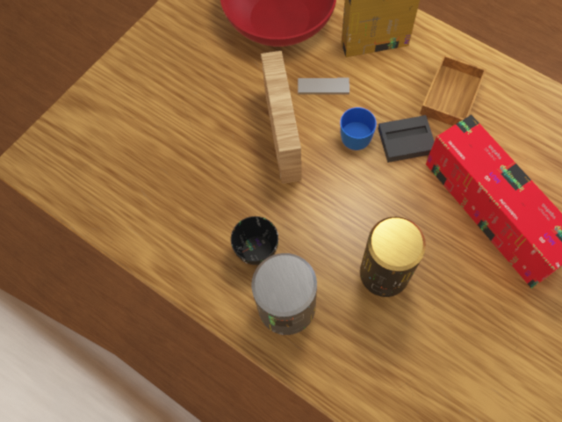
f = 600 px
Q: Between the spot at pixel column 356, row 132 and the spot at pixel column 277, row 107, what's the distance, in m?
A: 0.141 meters
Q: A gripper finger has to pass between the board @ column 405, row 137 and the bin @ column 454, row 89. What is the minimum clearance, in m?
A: 0.008 meters
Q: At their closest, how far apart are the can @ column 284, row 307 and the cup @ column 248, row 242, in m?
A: 0.020 meters
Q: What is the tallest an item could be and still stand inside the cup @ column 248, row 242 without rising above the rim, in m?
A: 0.044 meters
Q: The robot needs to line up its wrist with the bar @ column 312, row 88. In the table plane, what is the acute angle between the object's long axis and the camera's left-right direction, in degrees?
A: 0°
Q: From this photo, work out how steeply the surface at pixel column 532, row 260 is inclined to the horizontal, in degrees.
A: 90°
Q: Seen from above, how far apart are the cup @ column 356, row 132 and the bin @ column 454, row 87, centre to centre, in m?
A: 0.162 meters
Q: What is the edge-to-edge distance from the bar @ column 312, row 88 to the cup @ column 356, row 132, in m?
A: 0.051 meters
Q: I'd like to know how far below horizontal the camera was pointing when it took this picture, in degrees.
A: 67°
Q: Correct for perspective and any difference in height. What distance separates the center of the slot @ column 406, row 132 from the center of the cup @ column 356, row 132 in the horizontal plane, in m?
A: 0.071 meters
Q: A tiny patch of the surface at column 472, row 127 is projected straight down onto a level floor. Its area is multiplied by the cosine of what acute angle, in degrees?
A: 0°
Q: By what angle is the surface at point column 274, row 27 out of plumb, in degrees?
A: 90°
